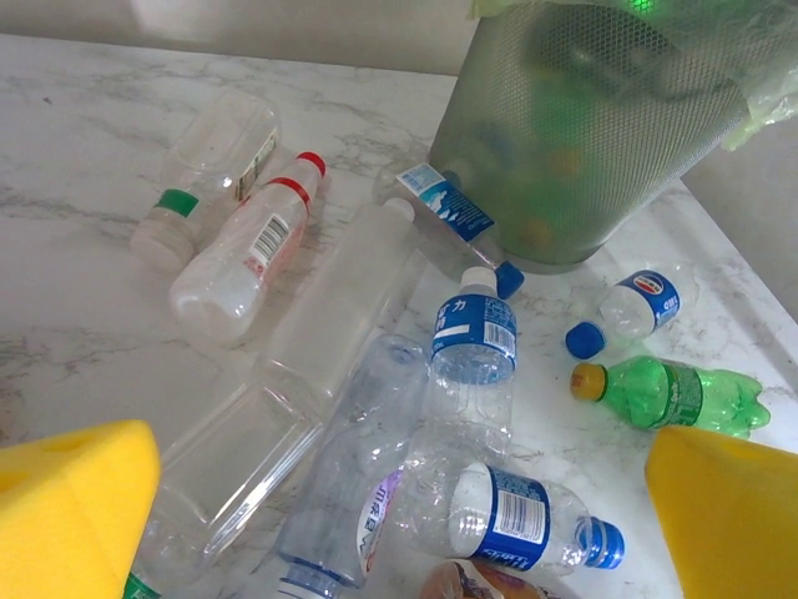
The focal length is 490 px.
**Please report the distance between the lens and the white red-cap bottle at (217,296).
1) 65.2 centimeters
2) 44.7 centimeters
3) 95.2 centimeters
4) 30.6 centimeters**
4)

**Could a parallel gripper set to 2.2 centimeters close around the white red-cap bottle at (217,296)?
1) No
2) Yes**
1)

